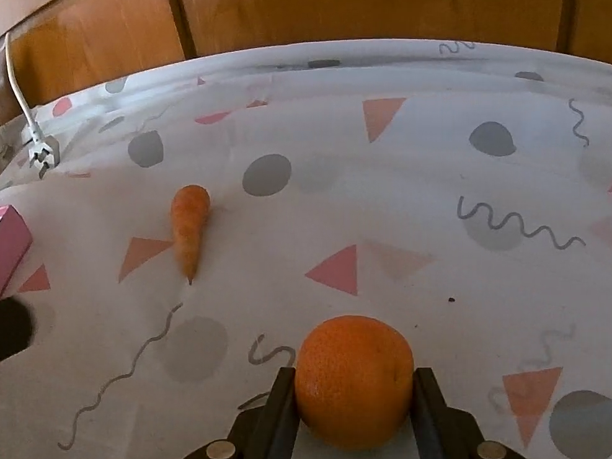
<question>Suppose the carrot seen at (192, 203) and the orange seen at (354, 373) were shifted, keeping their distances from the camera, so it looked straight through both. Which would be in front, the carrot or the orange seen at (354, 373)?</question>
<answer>the orange</answer>
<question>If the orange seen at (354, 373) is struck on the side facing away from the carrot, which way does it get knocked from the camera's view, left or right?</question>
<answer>left</answer>
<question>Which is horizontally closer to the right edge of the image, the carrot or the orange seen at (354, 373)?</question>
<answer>the orange</answer>
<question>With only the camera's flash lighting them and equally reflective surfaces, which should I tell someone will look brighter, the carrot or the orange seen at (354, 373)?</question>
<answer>the orange</answer>
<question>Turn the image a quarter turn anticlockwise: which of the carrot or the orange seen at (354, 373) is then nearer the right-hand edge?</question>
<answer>the orange</answer>
